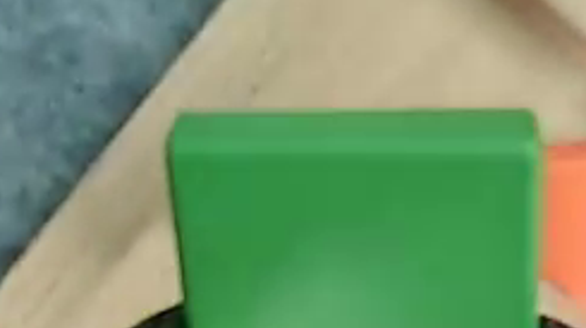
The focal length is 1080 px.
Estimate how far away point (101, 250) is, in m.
0.129
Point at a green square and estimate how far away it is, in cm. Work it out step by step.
Pixel: (355, 266)
Edge pixels: (180, 278), (539, 278)
Size in pixels = 539 - 180 = 359 px
Physical size: about 3.6 cm
Distance = focal length * physical size / size in pixels = 1080 * 3.6 / 359 = 10.8 cm
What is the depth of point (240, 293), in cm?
10.9
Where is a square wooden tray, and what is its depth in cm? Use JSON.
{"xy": [245, 51], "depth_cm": 12.5}
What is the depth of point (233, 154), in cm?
10.1
